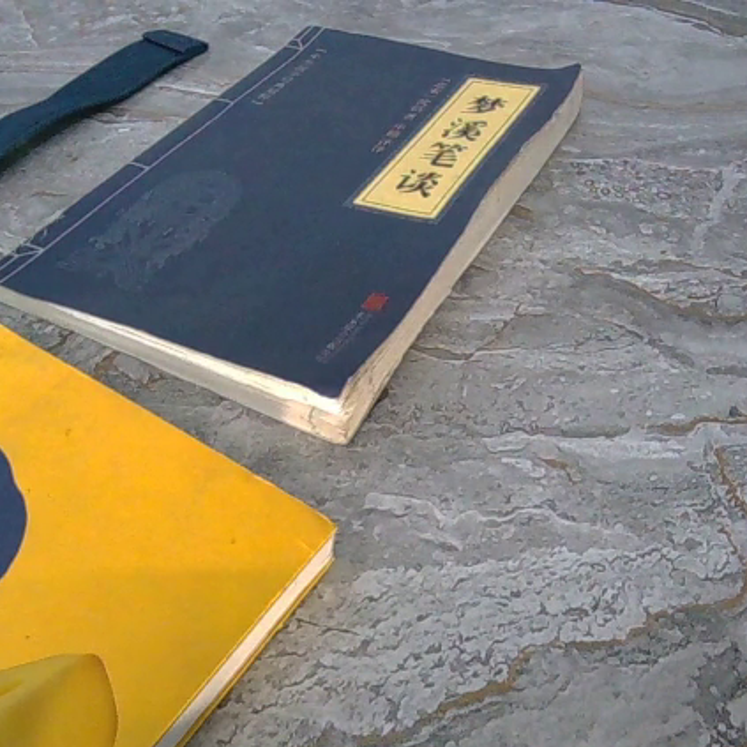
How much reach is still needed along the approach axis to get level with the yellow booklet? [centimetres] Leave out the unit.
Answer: 5.8
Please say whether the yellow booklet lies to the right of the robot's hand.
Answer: no
